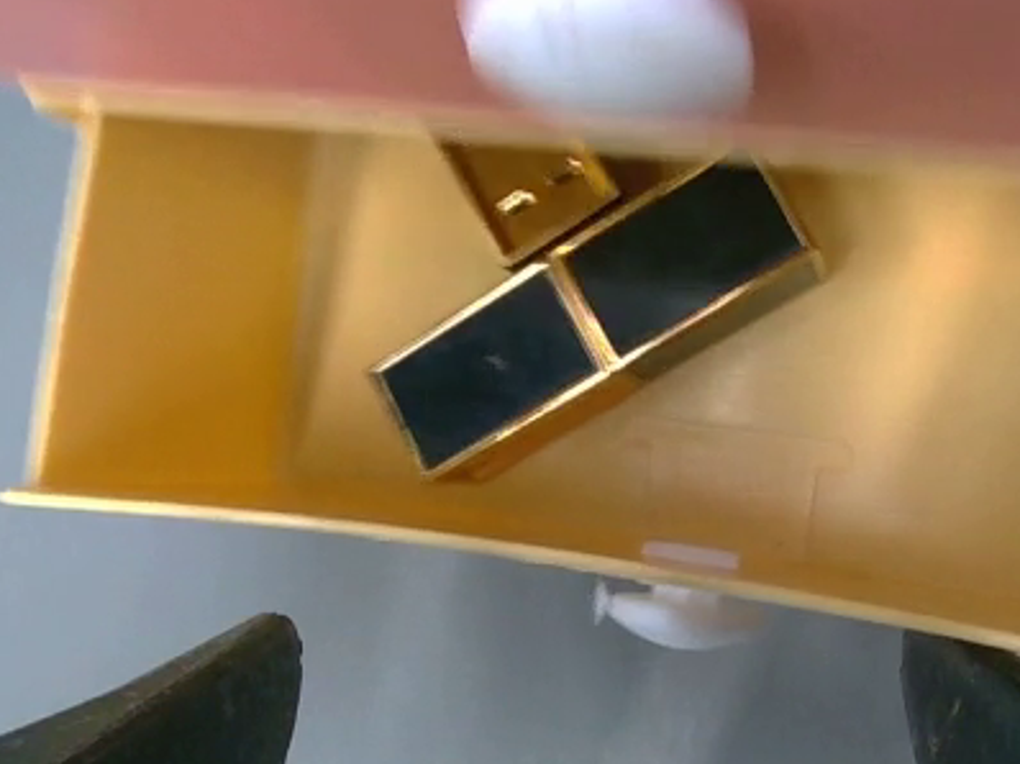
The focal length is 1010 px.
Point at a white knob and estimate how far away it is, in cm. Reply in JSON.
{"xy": [677, 619], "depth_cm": 18.4}
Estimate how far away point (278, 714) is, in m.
0.14
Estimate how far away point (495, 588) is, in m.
0.20
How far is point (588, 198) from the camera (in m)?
0.17
